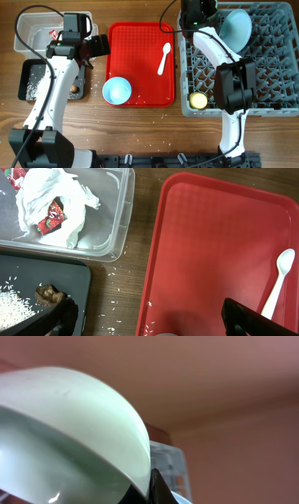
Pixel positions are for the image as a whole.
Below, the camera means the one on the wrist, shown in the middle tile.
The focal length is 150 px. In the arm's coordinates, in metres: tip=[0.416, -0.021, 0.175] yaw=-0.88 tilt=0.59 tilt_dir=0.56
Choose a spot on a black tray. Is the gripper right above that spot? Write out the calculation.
Black tray: pixel (70, 268)
Where the gripper would land: (139, 283)
Gap right in the image ≈ -0.121 m
Gap up in the image ≈ 0.025 m
Image right, in the arm's axes = (cos(yaw), sin(yaw)) = (cos(-0.88), sin(-0.88)) = (0.637, -0.771)
Image up, in the arm's axes = (-sin(yaw), cos(yaw)) = (0.771, 0.637)
Move = gap right × image right + gap up × image up = -0.121 × (0.637, -0.771) + 0.025 × (0.771, 0.637) = (-0.058, 0.109) m
Target = tip + move = (0.416, -0.021) + (-0.058, 0.109) = (0.358, 0.088) m
Length of the move = √((-0.058)² + 0.109²) = 0.123 m
Lined up (within 0.02 m)? 0.123 ≥ 0.02, so no
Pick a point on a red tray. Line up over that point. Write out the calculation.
Red tray: pixel (210, 238)
Where the gripper would land: (139, 283)
Gap right in the image ≈ 0.139 m
Gap up in the image ≈ 0.089 m
Image right, in the arm's axes = (cos(yaw), sin(yaw)) = (cos(-0.88), sin(-0.88)) = (0.637, -0.771)
Image up, in the arm's axes = (-sin(yaw), cos(yaw)) = (0.771, 0.637)
Move = gap right × image right + gap up × image up = 0.139 × (0.637, -0.771) + 0.089 × (0.771, 0.637) = (0.157, -0.050) m
Target = tip + move = (0.416, -0.021) + (0.157, -0.050) = (0.573, -0.071) m
Length of the move = √(0.157² + (-0.050)²) = 0.165 m
Lined up before the move (within 0.02 m)? 0.165 ≥ 0.02, so no
